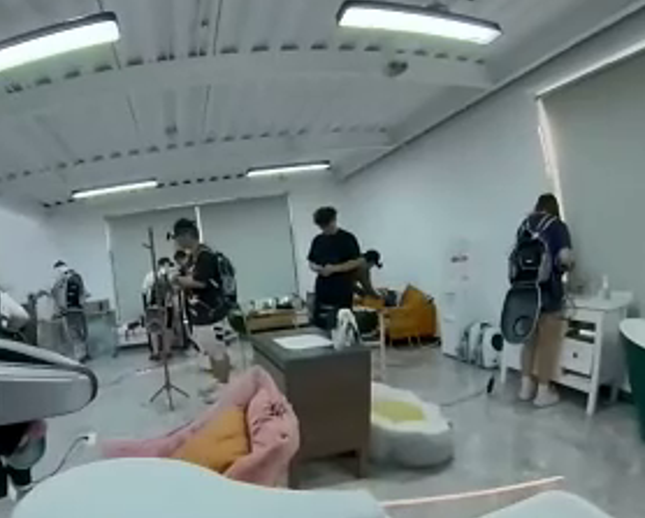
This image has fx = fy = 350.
### Give me the depth of the spot at (446, 247). Measure in meters. Round it.
4.2

### How far off is the spot at (332, 133) from whoever took this picture, in meters? Round it.
4.6

### From where the camera stands, is the spot at (358, 189) or the spot at (332, 451) closer?
spot at (332, 451)

### Next: the spot at (476, 421) or the spot at (75, 166), which is closer to the camera?
spot at (476, 421)

### How far from the camera would you say the spot at (244, 61) is, in meters? Round it.
2.5

### Any idea how far the spot at (332, 451) is from the spot at (358, 189), in meters? Round it.
4.4

